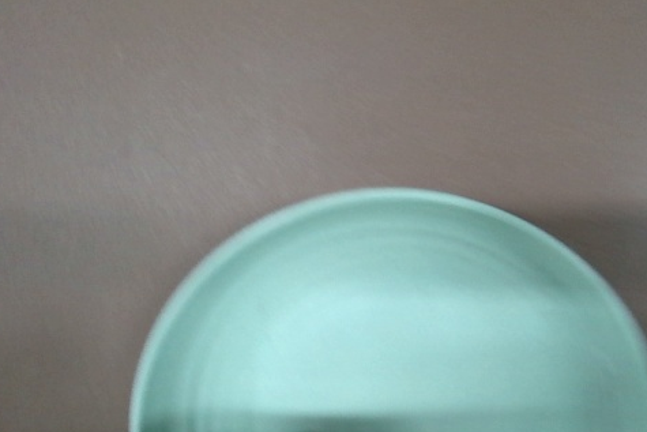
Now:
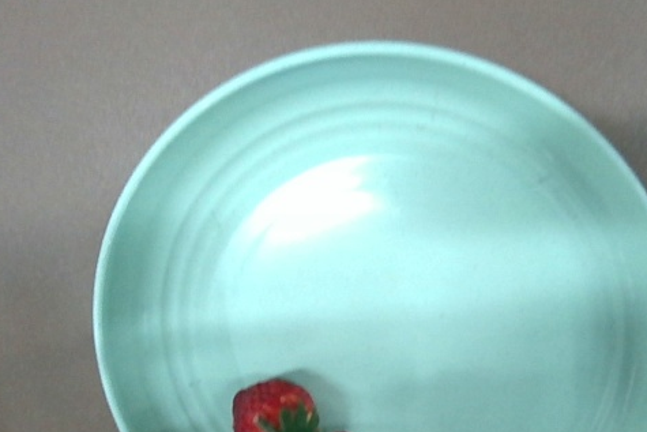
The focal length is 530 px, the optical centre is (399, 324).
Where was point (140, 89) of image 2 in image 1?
[206, 175]
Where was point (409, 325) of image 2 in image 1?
[416, 410]
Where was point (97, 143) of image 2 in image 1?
[155, 215]
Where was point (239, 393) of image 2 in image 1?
out of view
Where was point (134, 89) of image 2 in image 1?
[200, 174]
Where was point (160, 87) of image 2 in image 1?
[224, 177]
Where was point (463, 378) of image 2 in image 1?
out of view
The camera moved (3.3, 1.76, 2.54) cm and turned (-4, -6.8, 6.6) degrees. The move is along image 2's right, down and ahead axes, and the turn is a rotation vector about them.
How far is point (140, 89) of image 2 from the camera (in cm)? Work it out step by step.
Same point in image 1: (206, 175)
Lens distortion: small
Corrected for the turn = (206, 175) rotated by (4, 6.8, -6.6) degrees = (254, 160)
Parallax in x = 254 − 140 = 114 px
Pixels from centre = 254 − 399 = -145 px
Depth = (focal length × move right − pixels from centre × move ahead) ÷ parallax = (530 × 3.3 − (-145) × 2.54) ÷ 114 = (1749 − (-368.3)) ÷ 114 = 2117.3 ÷ 114 = 18.6 cm
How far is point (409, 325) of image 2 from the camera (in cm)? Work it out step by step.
Same point in image 1: (416, 410)
Lens distortion: small
Corrected for the turn = (416, 410) rotated by (4, 6.8, -6.6) degrees = (487, 367)
Parallax in x = 487 − 409 = 78 px
Pixels from centre = 487 − 399 = 88 px
Depth = (focal length × move right − pixels from centre × move ahead) ÷ parallax = (530 × 3.3 − 88 × 2.54) ÷ 78 = (1749 − 223.52) ÷ 78 = 1525.48 ÷ 78 = 19.6 cm
